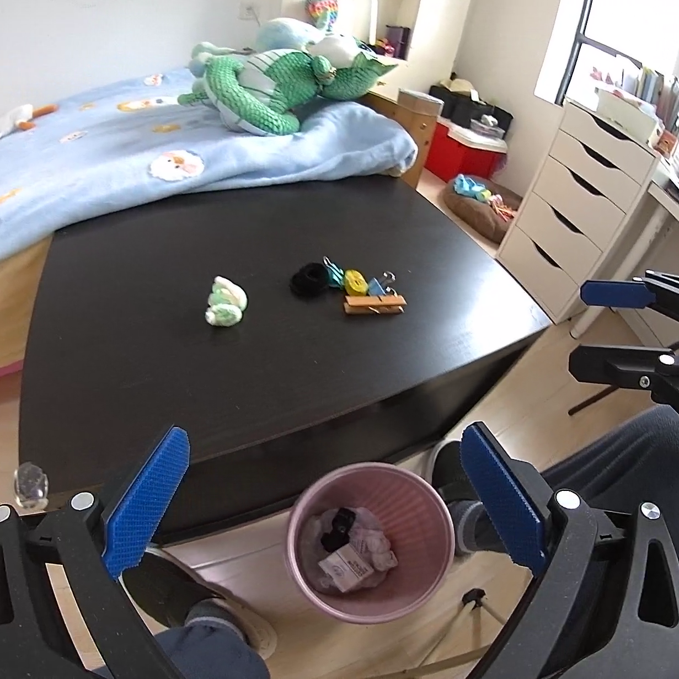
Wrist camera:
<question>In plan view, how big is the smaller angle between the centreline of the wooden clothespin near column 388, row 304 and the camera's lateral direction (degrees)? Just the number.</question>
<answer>11</answer>
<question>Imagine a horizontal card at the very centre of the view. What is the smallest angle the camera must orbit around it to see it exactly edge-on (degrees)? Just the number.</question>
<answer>50</answer>
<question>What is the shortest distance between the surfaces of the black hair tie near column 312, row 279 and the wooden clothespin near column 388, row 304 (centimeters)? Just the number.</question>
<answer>2.5</answer>
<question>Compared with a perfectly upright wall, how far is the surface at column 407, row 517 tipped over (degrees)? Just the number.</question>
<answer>5</answer>
